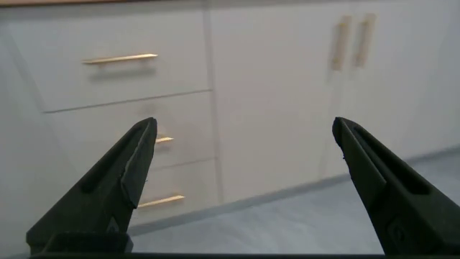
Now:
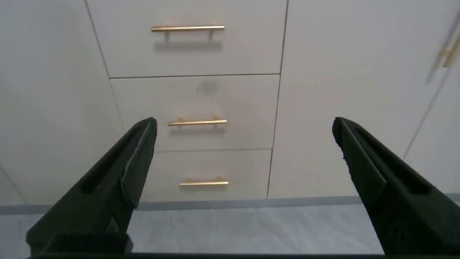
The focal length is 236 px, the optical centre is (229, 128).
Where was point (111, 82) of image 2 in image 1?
[47, 116]
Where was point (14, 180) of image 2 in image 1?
out of view
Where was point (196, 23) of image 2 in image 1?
[128, 53]
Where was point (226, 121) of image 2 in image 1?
[171, 138]
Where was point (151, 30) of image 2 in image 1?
[83, 63]
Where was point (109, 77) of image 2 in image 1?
[45, 111]
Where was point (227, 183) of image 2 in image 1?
[182, 196]
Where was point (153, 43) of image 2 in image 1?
[87, 75]
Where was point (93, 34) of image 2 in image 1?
[21, 73]
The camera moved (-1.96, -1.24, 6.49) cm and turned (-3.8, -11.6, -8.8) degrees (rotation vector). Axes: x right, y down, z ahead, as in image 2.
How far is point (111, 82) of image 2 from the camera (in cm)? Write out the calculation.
In image 1: (47, 116)
Lens distortion: small
Without the rotation = (47, 116) rotated by (3.8, 11.6, 8.8) degrees = (117, 81)
Disparity in x = 117 - 111 = 6 px, too small to triangulate
Depth ~ 53.4 cm
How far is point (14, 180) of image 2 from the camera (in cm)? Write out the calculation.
In image 1: out of view, so can't triangulate
Depth ~ 72.5 cm
